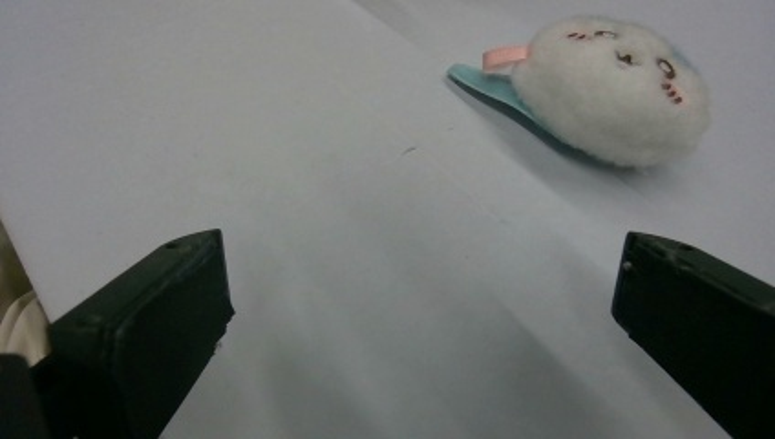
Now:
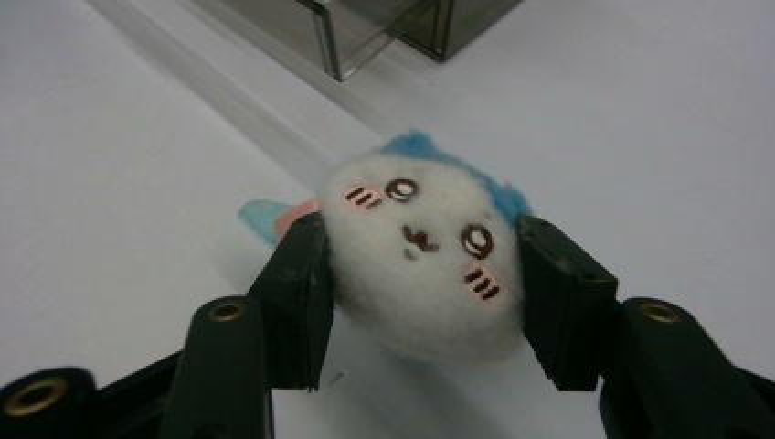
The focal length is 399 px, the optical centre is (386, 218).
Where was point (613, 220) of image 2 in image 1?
hidden
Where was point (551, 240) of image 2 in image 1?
on the gripper
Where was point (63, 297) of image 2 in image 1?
[172, 75]
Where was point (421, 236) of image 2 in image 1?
moved
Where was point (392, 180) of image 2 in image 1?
moved
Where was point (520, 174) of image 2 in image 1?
hidden
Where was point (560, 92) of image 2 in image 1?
out of view
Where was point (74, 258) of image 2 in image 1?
[181, 51]
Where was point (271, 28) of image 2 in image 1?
out of view
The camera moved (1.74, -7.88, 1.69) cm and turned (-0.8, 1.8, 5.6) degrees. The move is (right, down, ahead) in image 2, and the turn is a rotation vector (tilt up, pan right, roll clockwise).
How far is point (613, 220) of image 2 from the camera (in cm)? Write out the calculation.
Match in image 1: hidden, so can't triangulate
Depth ~ 15.9 cm
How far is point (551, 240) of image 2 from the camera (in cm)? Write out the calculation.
Match in image 1: it moves with the camera, so can't triangulate
Depth ~ 7.9 cm
